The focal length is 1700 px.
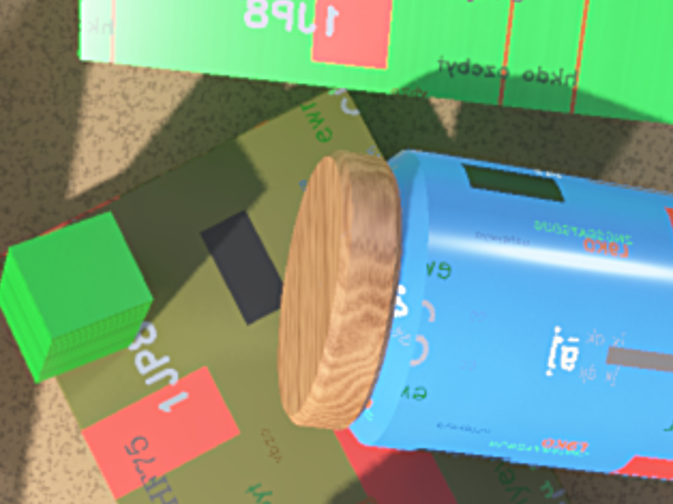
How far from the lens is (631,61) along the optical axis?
1.462 ft

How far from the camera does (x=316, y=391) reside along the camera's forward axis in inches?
16.18

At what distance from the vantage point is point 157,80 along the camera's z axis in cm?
54.1

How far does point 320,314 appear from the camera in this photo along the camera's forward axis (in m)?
0.414

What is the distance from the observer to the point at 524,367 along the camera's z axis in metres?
0.409

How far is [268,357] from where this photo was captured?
50.5 centimetres

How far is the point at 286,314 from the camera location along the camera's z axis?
1.499ft

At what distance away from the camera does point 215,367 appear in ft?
1.657
